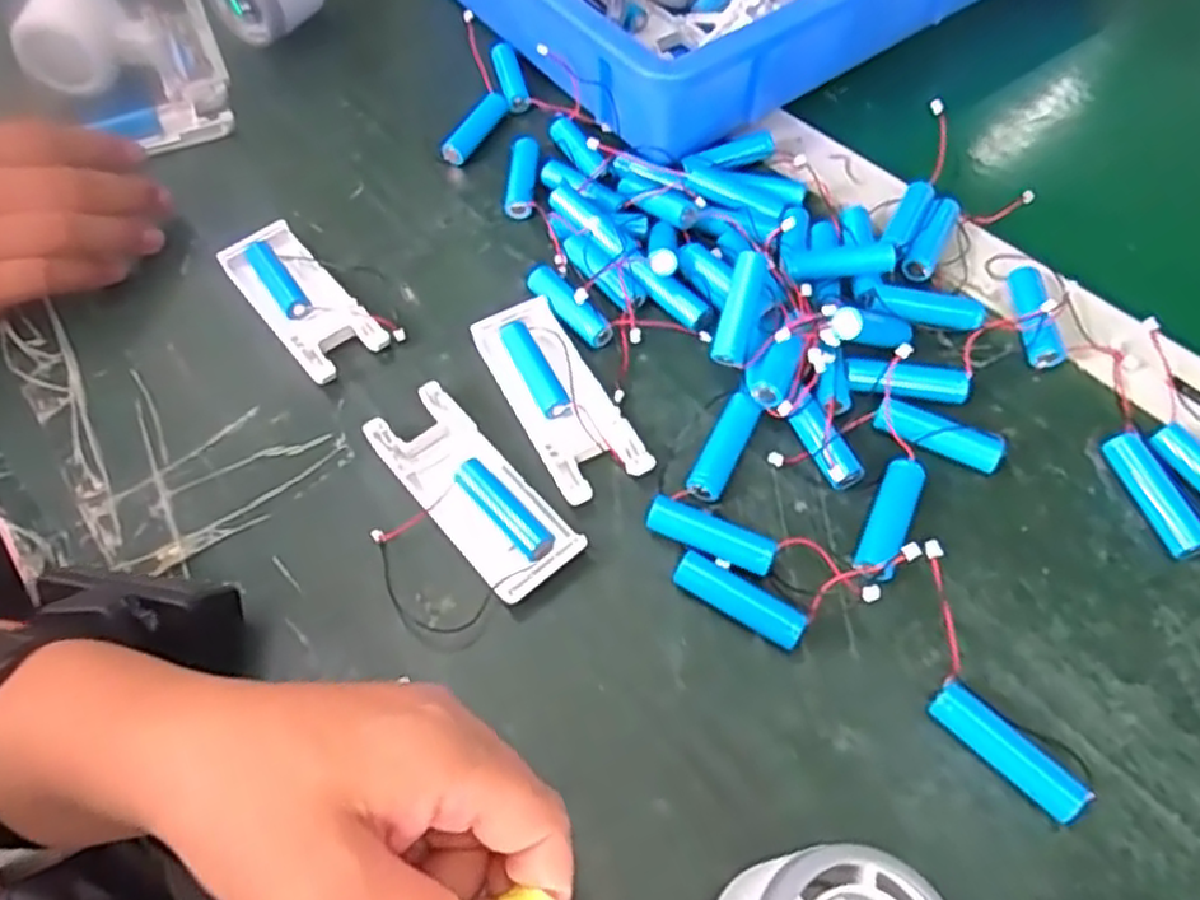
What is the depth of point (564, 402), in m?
0.384
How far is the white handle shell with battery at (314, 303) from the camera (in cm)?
43.2
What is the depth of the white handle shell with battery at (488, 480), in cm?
36.4
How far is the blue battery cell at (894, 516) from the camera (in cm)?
34.5
